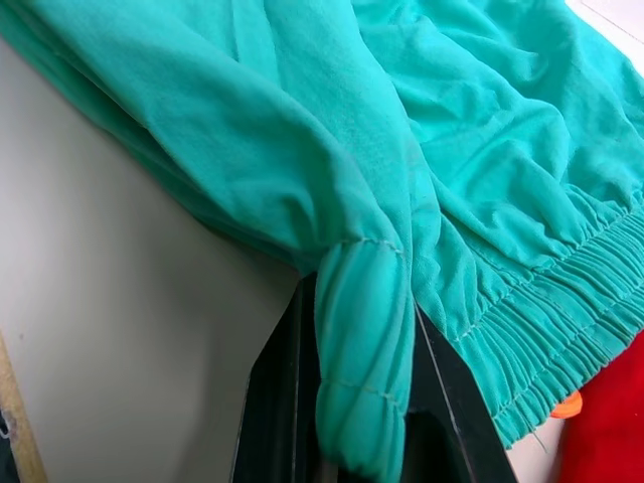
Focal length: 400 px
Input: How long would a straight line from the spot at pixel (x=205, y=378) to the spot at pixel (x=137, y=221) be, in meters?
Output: They're about 0.051 m apart.
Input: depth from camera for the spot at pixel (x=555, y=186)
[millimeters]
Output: 126 mm or so.
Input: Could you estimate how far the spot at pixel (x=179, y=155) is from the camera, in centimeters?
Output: Roughly 9.5 cm from the viewpoint.
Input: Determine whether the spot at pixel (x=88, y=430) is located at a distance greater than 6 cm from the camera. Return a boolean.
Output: true
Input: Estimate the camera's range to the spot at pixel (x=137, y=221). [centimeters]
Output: Somewhere near 12.0 cm.
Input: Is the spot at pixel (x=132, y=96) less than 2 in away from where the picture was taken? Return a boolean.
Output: false
